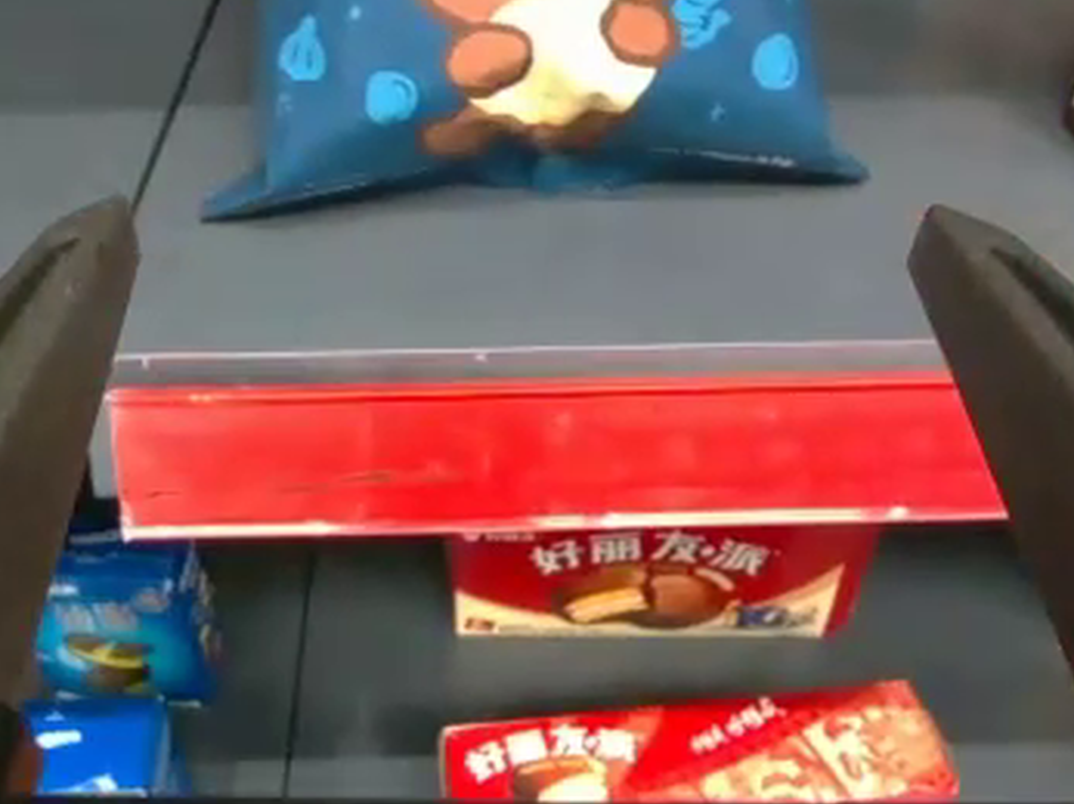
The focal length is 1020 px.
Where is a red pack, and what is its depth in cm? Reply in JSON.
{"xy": [824, 746], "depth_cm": 48.2}
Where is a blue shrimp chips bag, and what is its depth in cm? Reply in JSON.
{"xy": [537, 13], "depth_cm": 26.6}
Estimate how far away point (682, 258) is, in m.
0.296
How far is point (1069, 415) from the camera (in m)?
0.093
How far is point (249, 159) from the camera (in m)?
0.336
